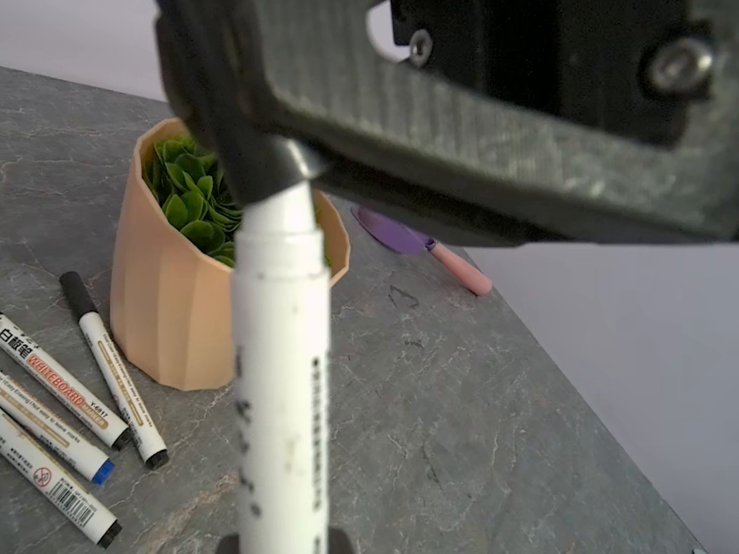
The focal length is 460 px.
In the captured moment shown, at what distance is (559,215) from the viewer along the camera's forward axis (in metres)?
0.075

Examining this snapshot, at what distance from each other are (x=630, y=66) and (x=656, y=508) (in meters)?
0.645

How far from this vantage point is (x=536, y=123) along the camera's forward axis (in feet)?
0.215

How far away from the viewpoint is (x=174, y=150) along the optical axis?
0.255 meters

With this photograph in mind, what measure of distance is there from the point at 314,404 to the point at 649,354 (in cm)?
70.8

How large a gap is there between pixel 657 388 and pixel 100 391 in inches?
26.20

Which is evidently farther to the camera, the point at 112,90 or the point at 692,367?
the point at 692,367

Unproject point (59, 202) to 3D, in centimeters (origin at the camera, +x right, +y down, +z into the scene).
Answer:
(-24.2, -5.5, 32.4)

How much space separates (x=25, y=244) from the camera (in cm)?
28.3

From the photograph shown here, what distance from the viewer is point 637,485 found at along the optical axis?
60.2 cm

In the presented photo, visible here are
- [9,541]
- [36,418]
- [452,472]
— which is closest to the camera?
[9,541]

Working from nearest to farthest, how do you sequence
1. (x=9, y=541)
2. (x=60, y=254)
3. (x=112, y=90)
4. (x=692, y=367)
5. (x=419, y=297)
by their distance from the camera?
1. (x=9, y=541)
2. (x=60, y=254)
3. (x=112, y=90)
4. (x=419, y=297)
5. (x=692, y=367)

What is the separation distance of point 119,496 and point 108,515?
0.021 meters

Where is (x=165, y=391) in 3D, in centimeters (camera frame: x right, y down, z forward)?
(-13.5, 7.1, 28.4)

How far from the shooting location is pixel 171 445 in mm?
264

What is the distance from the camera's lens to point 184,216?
0.797ft

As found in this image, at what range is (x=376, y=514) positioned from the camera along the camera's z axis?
33.3 centimetres

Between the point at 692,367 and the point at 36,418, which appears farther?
the point at 692,367

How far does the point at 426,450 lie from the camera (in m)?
0.413

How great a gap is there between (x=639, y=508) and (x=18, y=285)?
64.2 cm

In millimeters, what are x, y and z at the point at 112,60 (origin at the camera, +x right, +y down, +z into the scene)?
(-278, -220, 465)

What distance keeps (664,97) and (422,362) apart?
429mm

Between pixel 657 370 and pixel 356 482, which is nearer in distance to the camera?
pixel 356 482
